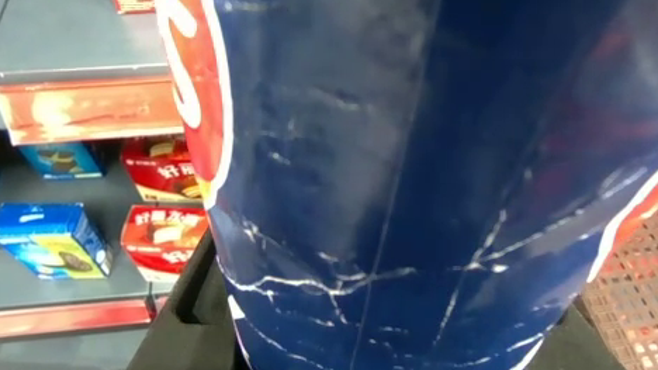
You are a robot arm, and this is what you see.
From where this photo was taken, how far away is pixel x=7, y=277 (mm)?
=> around 622 millimeters
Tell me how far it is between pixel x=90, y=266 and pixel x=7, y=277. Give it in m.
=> around 0.131 meters
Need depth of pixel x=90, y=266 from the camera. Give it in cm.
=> around 60.2 centimeters
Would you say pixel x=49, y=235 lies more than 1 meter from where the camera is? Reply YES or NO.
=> NO
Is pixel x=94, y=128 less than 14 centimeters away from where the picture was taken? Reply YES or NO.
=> NO
